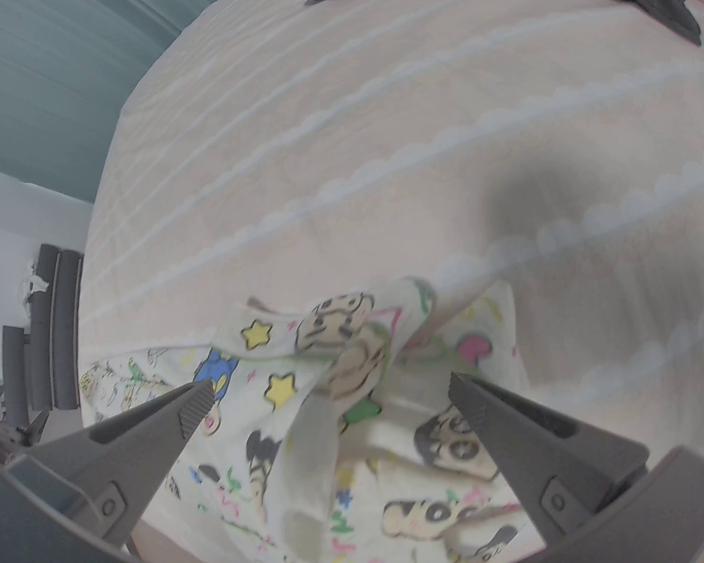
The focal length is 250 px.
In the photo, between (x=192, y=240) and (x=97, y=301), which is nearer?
(x=192, y=240)

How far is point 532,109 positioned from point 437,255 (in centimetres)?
11.5

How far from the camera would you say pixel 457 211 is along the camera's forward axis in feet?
0.442

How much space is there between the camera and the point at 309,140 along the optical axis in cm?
18.5

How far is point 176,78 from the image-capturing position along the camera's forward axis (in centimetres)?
38.5

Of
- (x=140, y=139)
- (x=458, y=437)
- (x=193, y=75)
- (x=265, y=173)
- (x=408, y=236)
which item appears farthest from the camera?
(x=140, y=139)

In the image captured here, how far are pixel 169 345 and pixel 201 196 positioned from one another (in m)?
0.168

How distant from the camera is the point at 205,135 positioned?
26.0 cm

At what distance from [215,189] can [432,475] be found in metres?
0.285

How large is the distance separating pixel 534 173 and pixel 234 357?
217mm

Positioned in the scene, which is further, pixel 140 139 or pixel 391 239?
pixel 140 139

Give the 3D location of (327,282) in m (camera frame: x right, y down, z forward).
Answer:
(-0.015, 0.001, 0.161)

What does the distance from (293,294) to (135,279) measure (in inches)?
11.54

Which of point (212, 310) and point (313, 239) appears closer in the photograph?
point (313, 239)

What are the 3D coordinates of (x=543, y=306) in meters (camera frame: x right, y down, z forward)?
(0.097, 0.014, 0.112)

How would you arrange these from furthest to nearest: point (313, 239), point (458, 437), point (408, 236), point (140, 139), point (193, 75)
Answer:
point (140, 139) > point (193, 75) > point (313, 239) > point (408, 236) > point (458, 437)

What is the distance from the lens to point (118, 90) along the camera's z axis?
0.805 m

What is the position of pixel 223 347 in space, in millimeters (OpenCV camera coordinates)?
(-92, 49, 166)

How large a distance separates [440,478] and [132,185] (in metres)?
0.598

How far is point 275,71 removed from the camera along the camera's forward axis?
224 mm

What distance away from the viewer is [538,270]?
0.115 m

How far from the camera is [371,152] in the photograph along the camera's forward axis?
161mm

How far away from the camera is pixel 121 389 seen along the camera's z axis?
0.239 metres
